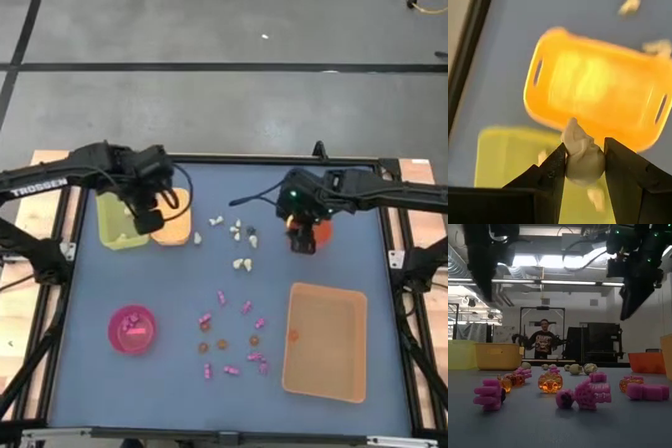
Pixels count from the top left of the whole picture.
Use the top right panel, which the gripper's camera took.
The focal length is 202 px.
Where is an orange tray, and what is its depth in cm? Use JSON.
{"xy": [602, 87], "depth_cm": 26.8}
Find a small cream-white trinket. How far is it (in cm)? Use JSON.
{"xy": [580, 155], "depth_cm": 9.1}
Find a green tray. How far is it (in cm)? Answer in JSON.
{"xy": [513, 158], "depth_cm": 31.1}
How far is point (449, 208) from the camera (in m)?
0.036
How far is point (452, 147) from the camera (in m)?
0.342
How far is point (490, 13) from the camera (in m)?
0.304
